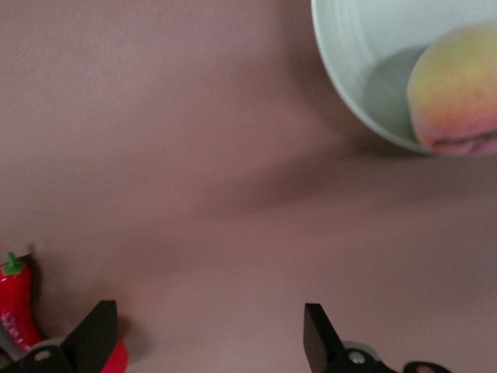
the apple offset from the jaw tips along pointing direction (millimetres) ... 146
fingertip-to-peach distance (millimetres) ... 192
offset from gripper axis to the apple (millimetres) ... left by 107 and down by 139
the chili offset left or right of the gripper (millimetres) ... left by 218
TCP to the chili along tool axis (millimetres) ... 161
